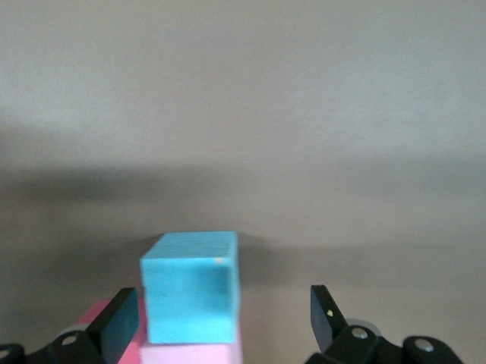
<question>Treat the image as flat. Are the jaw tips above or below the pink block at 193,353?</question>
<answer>Above</answer>
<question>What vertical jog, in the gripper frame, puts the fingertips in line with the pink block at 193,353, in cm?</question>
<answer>Down by 5.4 centimetres</answer>
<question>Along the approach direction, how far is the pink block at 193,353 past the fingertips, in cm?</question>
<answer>2.0 centimetres</answer>
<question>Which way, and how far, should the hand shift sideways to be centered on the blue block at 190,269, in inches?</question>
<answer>Left by 0.9 inches</answer>
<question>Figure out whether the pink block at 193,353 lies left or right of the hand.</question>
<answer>Left</answer>
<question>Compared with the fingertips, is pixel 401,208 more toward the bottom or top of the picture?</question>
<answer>Top</answer>
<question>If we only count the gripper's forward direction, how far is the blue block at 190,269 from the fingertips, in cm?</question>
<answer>1.7 centimetres</answer>
